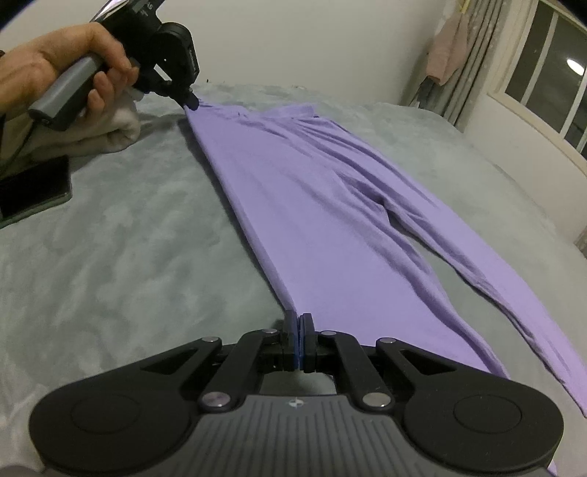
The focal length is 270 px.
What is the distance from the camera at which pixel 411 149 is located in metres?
0.536

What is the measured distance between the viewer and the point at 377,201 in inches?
11.77

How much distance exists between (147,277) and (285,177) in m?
0.173

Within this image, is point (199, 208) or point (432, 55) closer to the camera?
point (199, 208)

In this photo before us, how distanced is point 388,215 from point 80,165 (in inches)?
13.16

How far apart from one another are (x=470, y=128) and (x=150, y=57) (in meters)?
2.449

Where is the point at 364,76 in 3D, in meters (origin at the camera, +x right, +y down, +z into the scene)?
(0.466, -1.241, 1.550)

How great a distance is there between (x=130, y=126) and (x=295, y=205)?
195 mm

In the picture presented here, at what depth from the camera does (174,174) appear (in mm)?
227

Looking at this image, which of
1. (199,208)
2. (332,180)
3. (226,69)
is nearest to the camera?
(199,208)

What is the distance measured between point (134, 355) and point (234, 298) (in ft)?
0.229

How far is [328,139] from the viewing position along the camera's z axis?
389mm

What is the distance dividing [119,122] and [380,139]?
470 mm

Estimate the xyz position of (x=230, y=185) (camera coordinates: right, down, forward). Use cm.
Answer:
(-5.8, -6.2, 22.9)

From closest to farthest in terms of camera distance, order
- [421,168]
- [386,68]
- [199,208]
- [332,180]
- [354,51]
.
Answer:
[199,208]
[332,180]
[421,168]
[354,51]
[386,68]

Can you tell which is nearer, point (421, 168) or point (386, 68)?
point (421, 168)

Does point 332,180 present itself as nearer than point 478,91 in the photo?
Yes

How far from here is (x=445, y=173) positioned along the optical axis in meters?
0.513

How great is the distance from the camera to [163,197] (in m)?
0.201

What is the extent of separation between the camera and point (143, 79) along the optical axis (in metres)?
0.226

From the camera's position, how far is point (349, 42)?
1.260m

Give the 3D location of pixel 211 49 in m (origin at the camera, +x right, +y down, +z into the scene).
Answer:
(-0.366, -0.877, 0.875)

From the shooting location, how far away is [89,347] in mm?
107
